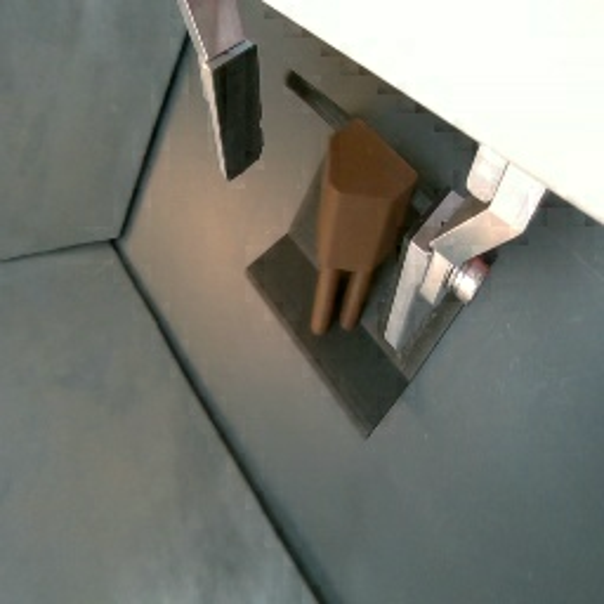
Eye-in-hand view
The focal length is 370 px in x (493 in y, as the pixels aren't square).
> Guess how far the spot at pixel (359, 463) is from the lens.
about 10.4 in
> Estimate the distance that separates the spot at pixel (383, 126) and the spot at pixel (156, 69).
about 8.5 in
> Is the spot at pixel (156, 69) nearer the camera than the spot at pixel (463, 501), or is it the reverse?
the spot at pixel (463, 501)
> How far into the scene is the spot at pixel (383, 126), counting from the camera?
about 9.5 in
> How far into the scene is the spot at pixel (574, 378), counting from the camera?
about 7.7 in
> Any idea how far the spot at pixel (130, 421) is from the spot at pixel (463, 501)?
about 10.8 in
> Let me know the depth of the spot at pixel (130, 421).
about 13.0 in
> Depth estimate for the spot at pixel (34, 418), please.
about 13.1 in
